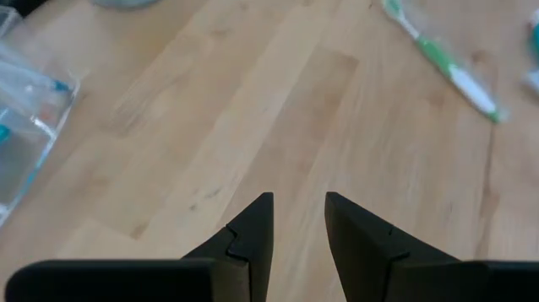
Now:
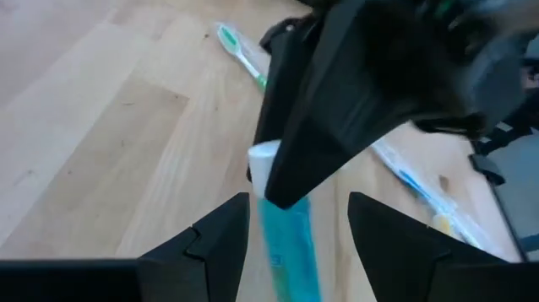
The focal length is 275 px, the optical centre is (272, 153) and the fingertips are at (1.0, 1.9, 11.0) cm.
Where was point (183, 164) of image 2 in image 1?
[354, 112]
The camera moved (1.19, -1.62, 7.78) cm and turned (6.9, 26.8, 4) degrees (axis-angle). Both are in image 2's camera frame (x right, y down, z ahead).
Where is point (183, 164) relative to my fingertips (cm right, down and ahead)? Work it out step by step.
Same point in image 1: (354, 112)
Lens distortion: small
With the camera's turn undone = (354, 112) rotated by (-6.9, -26.8, -4) degrees = (221, 146)
Shift in x = 221 - 183 = 38 px
Pixels from centre = 221 - 272 = -51 px
Depth = (focal length * move right - pixels from centre * move ahead) / shift = (275 * 1.19 - (-51) * 7.78) / 38 = (327.25 - (-396.78)) / 38 = 724.03 / 38 = 19.1 cm
Right of the camera = (x - centre x) * depth / focal length = (183 - 272) * 19.1 / 275 = -6.2 cm
Down from the camera = (y - centre y) * depth / focal length = (164 - 153) * 19.1 / 275 = 0.8 cm
Offset = (right, down, depth) - fingertips = (-6.2, 0.8, 19.1) - (1.0, 1.9, 11.0) = (-7.2, -1.1, 8.1) cm
Would closing now pinch that exact spot? no
